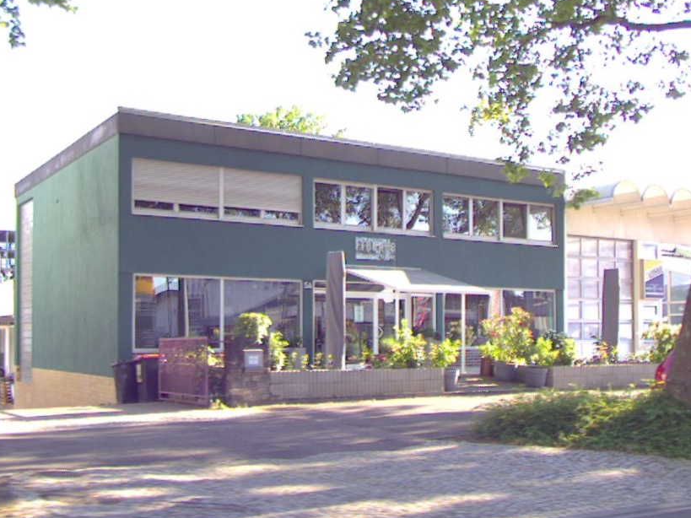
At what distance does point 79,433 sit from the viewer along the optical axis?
1095 cm

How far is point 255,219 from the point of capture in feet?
72.4

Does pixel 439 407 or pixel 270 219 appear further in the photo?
pixel 270 219

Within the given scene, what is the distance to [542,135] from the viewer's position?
17202 millimetres

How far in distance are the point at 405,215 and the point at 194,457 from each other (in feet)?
59.3

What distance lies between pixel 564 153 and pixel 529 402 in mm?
5758

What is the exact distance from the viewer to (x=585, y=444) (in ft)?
35.6

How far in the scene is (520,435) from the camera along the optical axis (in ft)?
38.0

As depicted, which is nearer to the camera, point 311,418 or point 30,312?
point 311,418

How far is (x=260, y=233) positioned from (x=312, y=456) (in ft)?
43.0

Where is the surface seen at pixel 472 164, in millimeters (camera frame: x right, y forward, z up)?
(3925, 26749, 2820)

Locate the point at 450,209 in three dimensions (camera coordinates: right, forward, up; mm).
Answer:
(3983, 32687, 1791)

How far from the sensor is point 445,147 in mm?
25951

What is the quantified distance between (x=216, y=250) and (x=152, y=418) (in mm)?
8891

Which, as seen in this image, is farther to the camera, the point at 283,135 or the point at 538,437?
the point at 283,135

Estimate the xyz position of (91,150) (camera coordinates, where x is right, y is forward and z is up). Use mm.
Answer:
(-6627, 21309, 2715)

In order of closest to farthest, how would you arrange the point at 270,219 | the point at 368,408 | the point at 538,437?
the point at 538,437 < the point at 368,408 < the point at 270,219

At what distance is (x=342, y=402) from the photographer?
51.2 feet

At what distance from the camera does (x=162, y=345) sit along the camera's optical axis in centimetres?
1758

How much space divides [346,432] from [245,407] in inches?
132

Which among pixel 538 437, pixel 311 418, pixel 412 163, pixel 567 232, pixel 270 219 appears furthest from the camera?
pixel 567 232

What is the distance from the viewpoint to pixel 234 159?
71.8 ft

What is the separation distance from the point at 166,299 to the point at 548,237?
13267 millimetres
